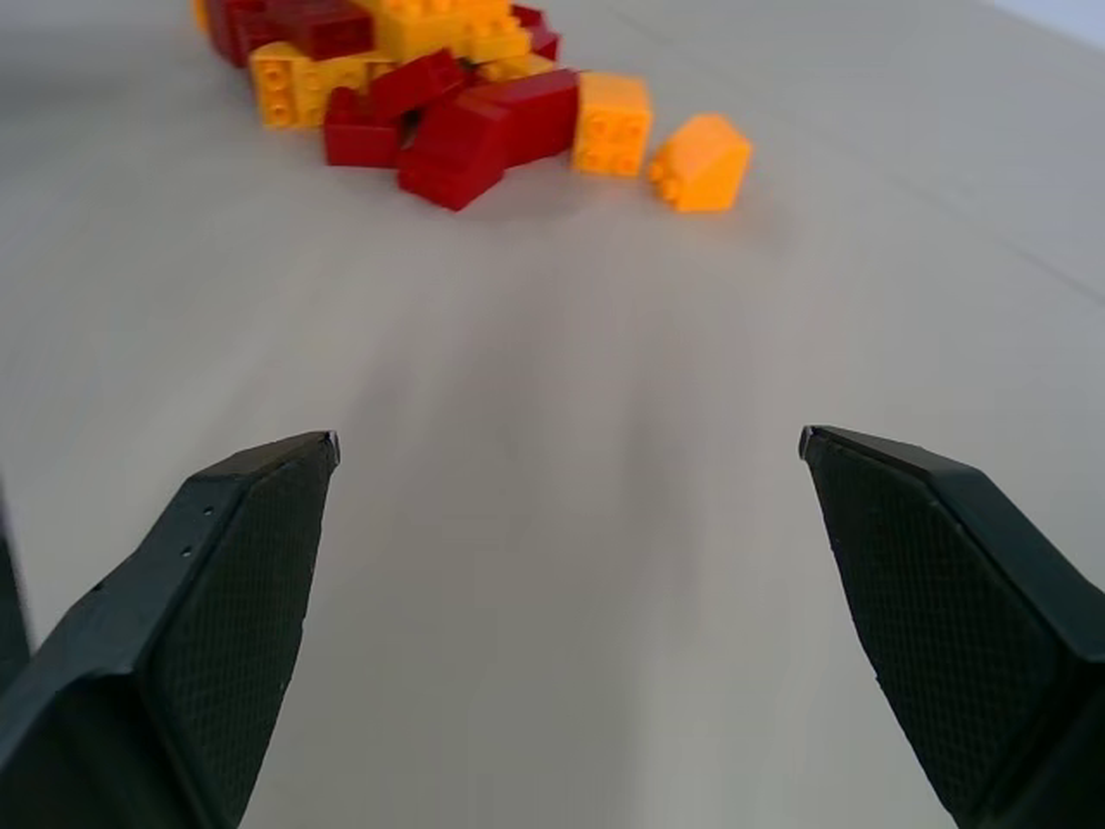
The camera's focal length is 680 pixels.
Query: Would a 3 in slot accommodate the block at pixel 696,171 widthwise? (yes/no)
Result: yes
